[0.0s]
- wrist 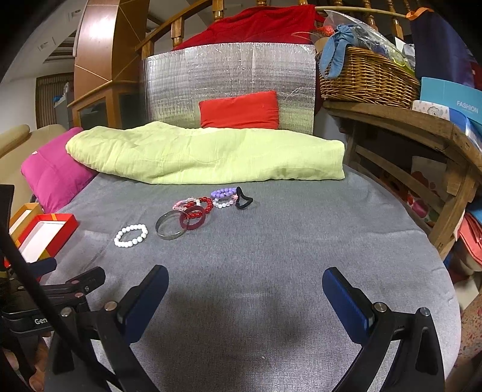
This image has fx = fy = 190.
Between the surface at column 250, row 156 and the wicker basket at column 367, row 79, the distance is 48.3 centimeters.
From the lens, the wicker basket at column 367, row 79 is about 37.3 centimeters away.
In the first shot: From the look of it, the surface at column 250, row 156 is 44.5 centimeters from the camera.
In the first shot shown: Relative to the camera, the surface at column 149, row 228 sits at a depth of 29.5 centimeters.
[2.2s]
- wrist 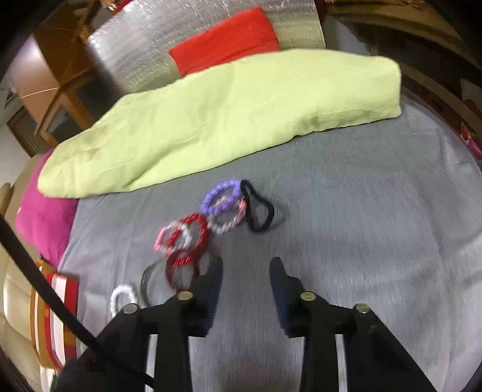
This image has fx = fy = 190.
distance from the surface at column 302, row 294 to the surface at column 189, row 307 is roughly 5.3 centimeters
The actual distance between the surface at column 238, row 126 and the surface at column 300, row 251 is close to 18.6 centimeters.
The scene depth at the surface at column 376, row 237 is 14.1 centimeters.
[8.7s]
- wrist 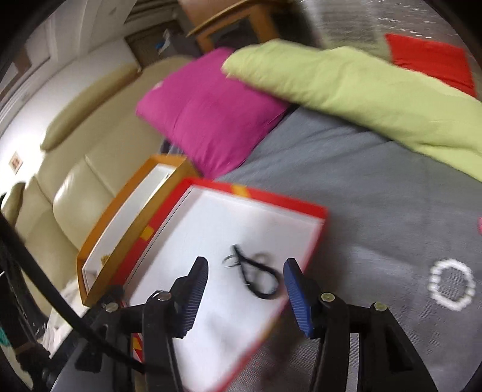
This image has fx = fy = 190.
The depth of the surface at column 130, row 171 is 44.3 centimeters.
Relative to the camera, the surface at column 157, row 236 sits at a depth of 30.9 centimeters.
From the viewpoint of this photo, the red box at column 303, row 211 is 19.9 centimeters away.
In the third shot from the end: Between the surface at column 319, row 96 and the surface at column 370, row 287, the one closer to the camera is the surface at column 370, row 287.
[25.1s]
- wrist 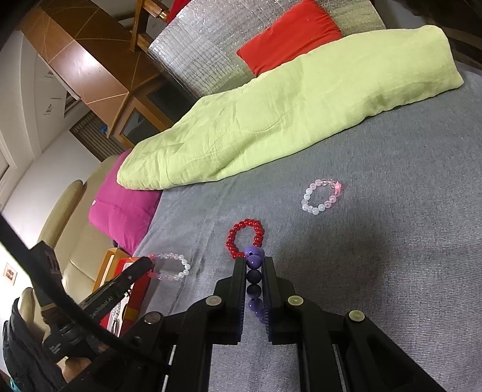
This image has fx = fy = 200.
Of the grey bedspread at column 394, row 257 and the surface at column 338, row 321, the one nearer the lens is the surface at column 338, row 321.
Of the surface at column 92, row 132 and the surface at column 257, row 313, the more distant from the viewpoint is the surface at column 92, row 132.
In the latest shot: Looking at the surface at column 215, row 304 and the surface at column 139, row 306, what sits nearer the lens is the surface at column 215, row 304.
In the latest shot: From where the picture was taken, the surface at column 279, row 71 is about 32.6 centimeters away.
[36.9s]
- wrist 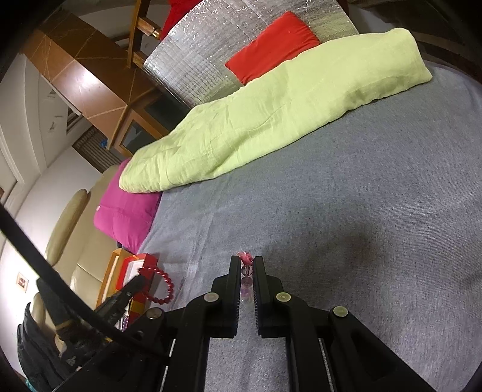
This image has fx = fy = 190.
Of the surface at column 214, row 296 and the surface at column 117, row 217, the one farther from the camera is the surface at column 117, row 217.
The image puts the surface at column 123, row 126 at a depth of 81.2 centimeters.
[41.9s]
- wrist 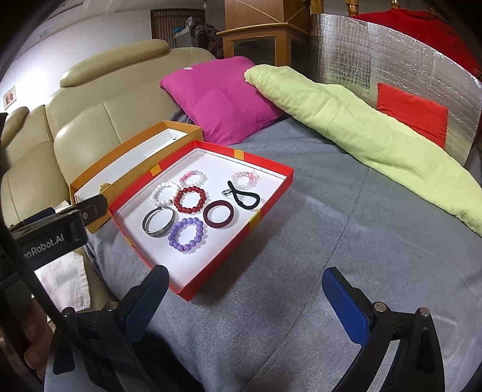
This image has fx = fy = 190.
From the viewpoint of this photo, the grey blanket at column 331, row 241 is 24.0 centimeters away.
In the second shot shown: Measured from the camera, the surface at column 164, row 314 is 6.6 centimeters away.
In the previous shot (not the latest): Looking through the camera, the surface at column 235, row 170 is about 37.6 centimeters away.
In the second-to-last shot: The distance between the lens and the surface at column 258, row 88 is 31.4 centimeters.
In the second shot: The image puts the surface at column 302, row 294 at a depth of 7.9 centimeters.
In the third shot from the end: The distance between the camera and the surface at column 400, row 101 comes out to 18.6 centimeters.
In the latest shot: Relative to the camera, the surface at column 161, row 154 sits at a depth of 36.5 centimeters.
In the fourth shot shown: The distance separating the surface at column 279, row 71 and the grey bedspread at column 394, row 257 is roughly 36.1 centimeters.
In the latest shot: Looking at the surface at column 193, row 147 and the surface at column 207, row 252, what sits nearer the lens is the surface at column 207, row 252.
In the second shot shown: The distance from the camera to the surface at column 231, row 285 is 16.4 centimeters.
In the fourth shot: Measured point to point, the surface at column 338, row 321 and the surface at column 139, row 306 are 39.9 centimeters apart.
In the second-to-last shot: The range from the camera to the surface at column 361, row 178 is 16.3 centimeters.
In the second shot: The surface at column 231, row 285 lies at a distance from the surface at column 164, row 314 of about 10.3 centimeters.
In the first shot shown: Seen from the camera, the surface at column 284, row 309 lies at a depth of 17.3 centimeters.
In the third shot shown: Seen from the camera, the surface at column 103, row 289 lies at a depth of 24.3 centimeters.
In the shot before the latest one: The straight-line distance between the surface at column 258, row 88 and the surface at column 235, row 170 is 18.3 centimeters.
